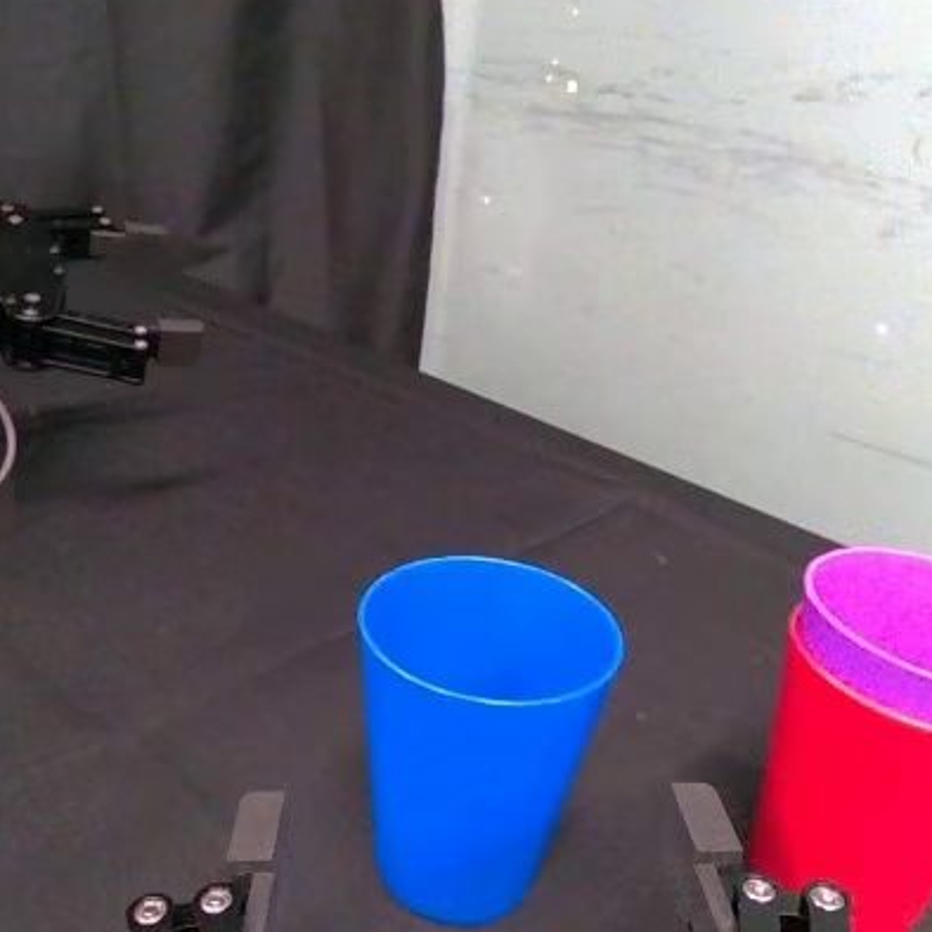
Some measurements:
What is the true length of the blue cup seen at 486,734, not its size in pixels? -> I'd put the blue cup seen at 486,734 at 9.5 centimeters.
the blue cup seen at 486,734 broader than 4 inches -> no
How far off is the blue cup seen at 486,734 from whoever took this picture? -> It's roughly 20.6 centimeters from the lens.
